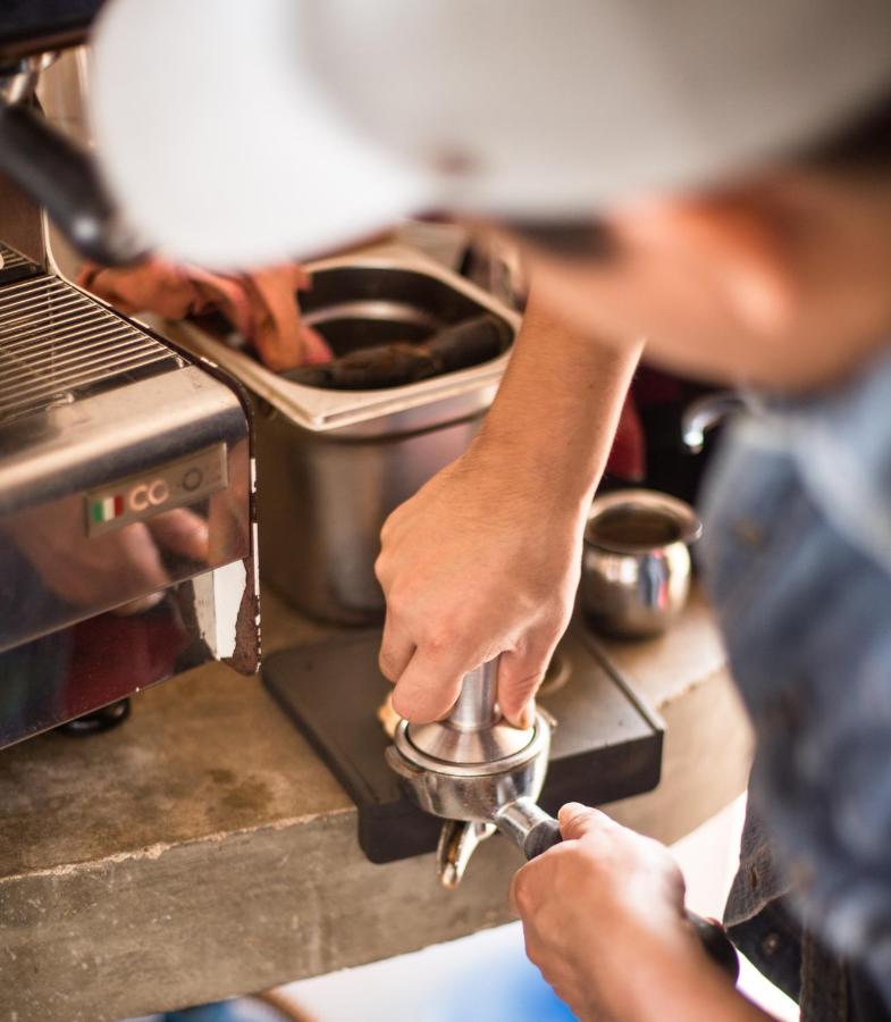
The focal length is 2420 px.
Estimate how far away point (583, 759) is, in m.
1.086
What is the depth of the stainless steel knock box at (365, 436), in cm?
112.9
